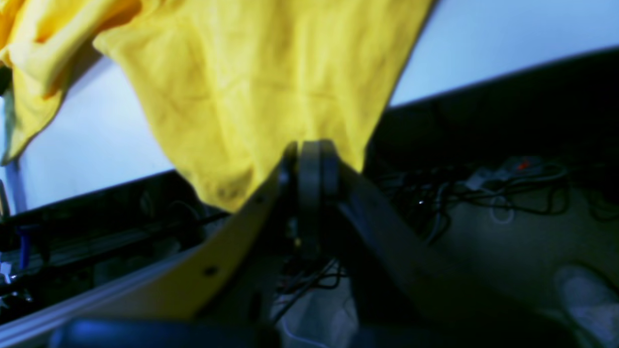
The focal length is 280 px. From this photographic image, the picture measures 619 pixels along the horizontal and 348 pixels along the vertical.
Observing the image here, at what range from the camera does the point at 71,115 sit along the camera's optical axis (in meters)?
0.29

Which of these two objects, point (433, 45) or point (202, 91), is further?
point (202, 91)

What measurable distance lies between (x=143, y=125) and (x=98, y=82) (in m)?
0.07

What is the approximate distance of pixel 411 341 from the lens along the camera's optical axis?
39mm

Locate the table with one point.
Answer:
[496,35]

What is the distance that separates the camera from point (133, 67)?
0.19 metres

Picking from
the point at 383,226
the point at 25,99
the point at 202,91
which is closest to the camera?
the point at 383,226

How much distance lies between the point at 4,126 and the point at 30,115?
0.10 m

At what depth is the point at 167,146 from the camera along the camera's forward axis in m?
0.20

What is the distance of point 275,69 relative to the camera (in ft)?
0.54

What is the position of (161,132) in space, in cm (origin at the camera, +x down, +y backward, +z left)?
(-2.9, -19.8, 10.5)

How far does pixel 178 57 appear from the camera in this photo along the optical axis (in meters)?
0.19

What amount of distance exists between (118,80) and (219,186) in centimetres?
13.9

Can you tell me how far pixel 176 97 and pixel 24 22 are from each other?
0.26 m

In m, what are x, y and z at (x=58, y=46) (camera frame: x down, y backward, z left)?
(-0.113, -0.247, 0.223)

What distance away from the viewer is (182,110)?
0.639 ft

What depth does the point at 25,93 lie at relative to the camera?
319 mm

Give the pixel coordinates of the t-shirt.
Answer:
[253,85]

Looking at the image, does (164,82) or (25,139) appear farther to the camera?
(25,139)
